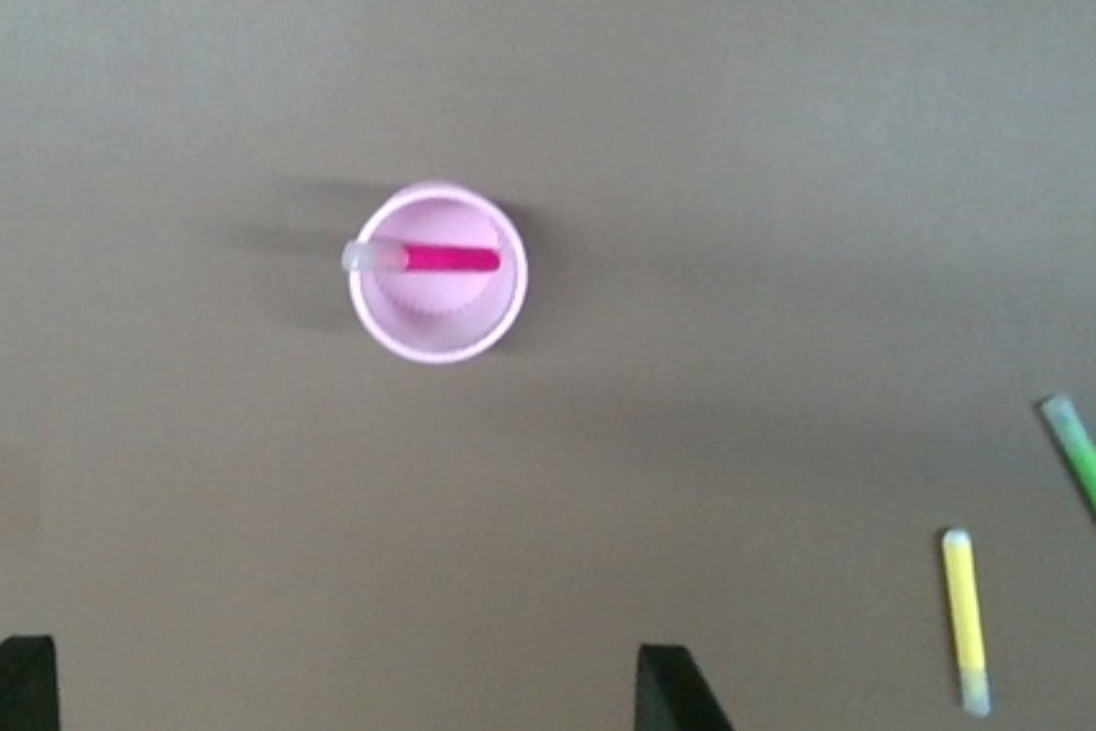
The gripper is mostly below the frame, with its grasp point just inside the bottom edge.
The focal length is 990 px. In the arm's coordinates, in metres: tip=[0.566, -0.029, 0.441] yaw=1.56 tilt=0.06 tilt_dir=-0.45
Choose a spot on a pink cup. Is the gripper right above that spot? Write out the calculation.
Pink cup: at (427, 318)
Going straight down, the gripper lands at: (406, 354)
Offset right in the picture ≈ 0.010 m
Offset up in the picture ≈ 0.008 m
Picture right, in the arm's axes = (cos(yaw), sin(yaw)) = (cos(1.56), sin(1.56)) = (0.011, 1.000)
Picture up, in the arm's axes = (-sin(yaw), cos(yaw)) = (-1.000, 0.011)
Move = offset right × picture right + offset up × picture up = 0.010 × (0.011, 1.000) + 0.008 × (-1.000, 0.011) = (-0.008, 0.010) m
Goal = tip + move = (0.566, -0.029) + (-0.008, 0.010) = (0.558, -0.019) m
Length of the move = √((-0.008)² + 0.010²) = 0.013 m
Lined up (within 0.02 m)? 0.013 < 0.02, so yes
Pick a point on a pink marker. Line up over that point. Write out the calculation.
Pink marker: at (386, 255)
Going straight down, the gripper lands at: (406, 354)
Offset right in the picture ≈ -0.010 m
Offset up in the picture ≈ 0.052 m
Picture right, in the arm's axes = (cos(yaw), sin(yaw)) = (cos(1.56), sin(1.56)) = (0.011, 1.000)
Picture up, in the arm's axes = (-sin(yaw), cos(yaw)) = (-1.000, 0.011)
Move = offset right × picture right + offset up × picture up = -0.010 × (0.011, 1.000) + 0.052 × (-1.000, 0.011) = (-0.052, -0.009) m
Goal = tip + move = (0.566, -0.029) + (-0.052, -0.009) = (0.514, -0.038) m
Length of the move = √((-0.052)² + (-0.009)²) = 0.053 m
Lined up before the move (within 0.02 m)? 0.053 ≥ 0.02, so no
